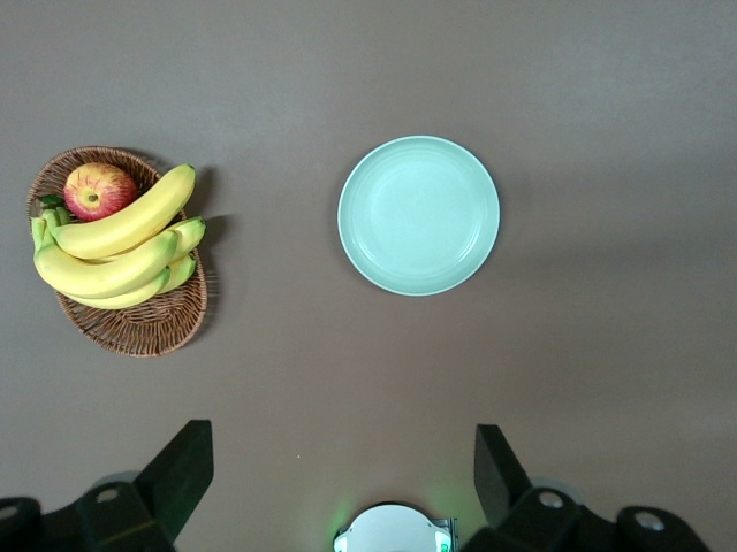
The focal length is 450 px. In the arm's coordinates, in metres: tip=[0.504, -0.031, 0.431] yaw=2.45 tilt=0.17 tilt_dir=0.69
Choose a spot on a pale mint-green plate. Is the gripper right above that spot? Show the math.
Pale mint-green plate: pixel (419, 215)
Going straight down, the gripper lands at: (374, 246)
Error right in the picture ≈ 0.059 m
Error up in the picture ≈ 0.038 m
Picture right, in the arm's axes = (cos(yaw), sin(yaw)) = (cos(2.45), sin(2.45)) = (-0.770, 0.638)
Picture up, in the arm's axes = (-sin(yaw), cos(yaw)) = (-0.638, -0.770)
Move = error right × picture right + error up × picture up = 0.059 × (-0.770, 0.638) + 0.038 × (-0.638, -0.770) = (-0.070, 0.008) m
Target = tip + move = (0.504, -0.031) + (-0.070, 0.008) = (0.434, -0.023) m
Length of the move = √((-0.070)² + 0.008²) = 0.070 m
Lined up (within 0.02 m)? 0.070 ≥ 0.02, so no
